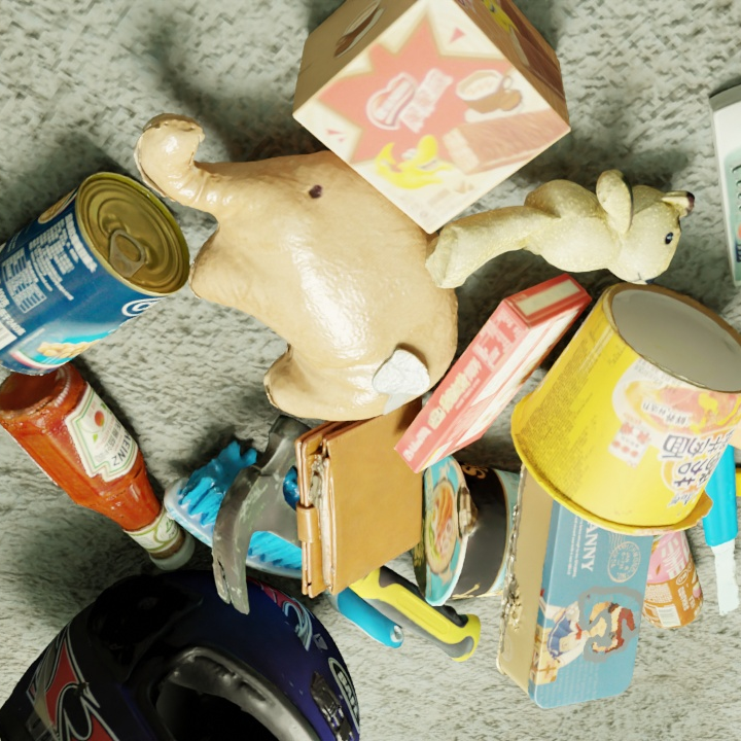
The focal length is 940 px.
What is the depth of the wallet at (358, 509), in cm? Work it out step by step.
Opposite edges: (334, 421), (338, 592)
Real span across the view ≈ 11.9 cm
Span in the image = sqrt((338 - 334)^2 + (592 - 421)^2) = 171 px
Depth = focal length * real span / span in the image = 940 * 11.9 / 171 = 65.4 cm
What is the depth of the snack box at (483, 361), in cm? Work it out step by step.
Opposite edges: (568, 275), (411, 470)
Real span across the view ≈ 16.3 cm
Span in the image = sqrt((568 - 411)^2 + (470 - 275)^2) = 250 px
Depth = focal length * real span / span in the image = 940 * 16.3 / 250 = 61.3 cm
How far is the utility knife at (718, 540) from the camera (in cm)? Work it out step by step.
Opposite edges: (724, 450), (726, 614)
Real span across the view ≈ 13.0 cm
Span in the image = sqrt((726 - 724)^2 + (614 - 450)^2) = 164 px
Depth = focal length * real span / span in the image = 940 * 13.0 / 164 = 74.5 cm
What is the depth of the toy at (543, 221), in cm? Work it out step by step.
Opposite edges: (434, 238), (680, 233)
Real span across the view ≈ 13.6 cm
Span in the image = sqrt((680 - 434)^2 + (238 - 233)^2) = 246 px
Depth = focal length * real span / span in the image = 940 * 13.6 / 246 = 52.0 cm
